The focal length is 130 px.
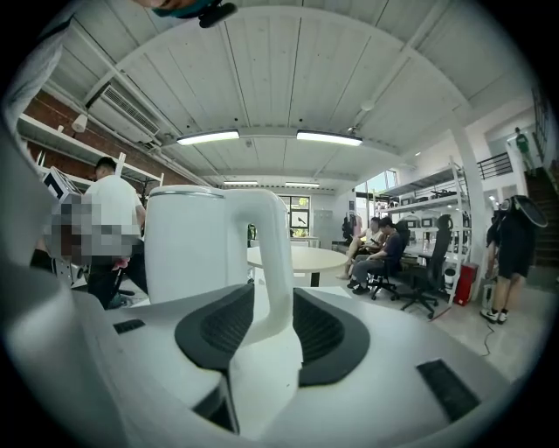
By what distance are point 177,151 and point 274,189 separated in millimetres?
3206

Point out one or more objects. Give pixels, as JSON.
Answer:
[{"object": "handle", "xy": [272, 281]}]

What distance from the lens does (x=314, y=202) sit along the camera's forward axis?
482.7 centimetres

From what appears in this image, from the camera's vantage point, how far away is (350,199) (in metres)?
4.865

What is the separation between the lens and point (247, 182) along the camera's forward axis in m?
4.113

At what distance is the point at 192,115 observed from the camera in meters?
1.637

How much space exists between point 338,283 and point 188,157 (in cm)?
461.3

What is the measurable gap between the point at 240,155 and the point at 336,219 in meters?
3.944

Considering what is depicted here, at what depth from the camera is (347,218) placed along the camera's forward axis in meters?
4.814

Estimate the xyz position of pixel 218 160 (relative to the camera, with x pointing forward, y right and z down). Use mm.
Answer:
(3247, -1622, -1713)

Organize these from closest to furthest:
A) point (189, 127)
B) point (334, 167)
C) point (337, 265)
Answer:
1. point (337, 265)
2. point (189, 127)
3. point (334, 167)

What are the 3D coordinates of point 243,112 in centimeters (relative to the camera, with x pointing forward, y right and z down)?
(171.7, -55.8, -177.2)

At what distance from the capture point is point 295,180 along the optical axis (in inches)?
165.40

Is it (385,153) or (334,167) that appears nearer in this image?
(385,153)

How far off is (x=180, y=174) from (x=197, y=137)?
2366 mm

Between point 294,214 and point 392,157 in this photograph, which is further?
point 294,214

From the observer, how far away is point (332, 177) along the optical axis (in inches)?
147.72

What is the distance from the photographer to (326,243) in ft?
15.760
